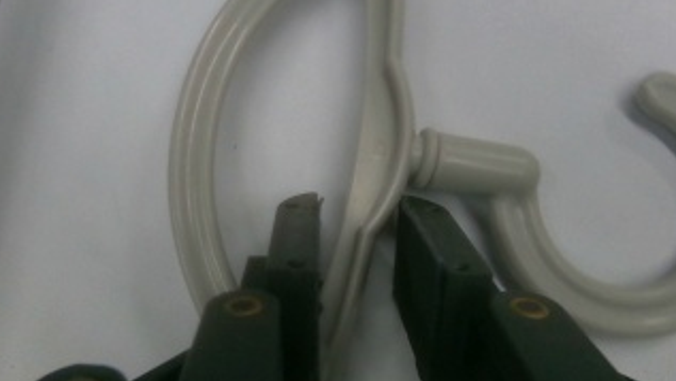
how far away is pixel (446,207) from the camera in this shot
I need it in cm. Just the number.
9.1

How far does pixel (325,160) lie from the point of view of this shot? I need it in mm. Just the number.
111

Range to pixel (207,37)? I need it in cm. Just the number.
9.0

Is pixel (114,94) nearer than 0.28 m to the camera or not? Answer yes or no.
Yes

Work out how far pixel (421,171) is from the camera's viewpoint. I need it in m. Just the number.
0.085

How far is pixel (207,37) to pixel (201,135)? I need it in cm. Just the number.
2.0

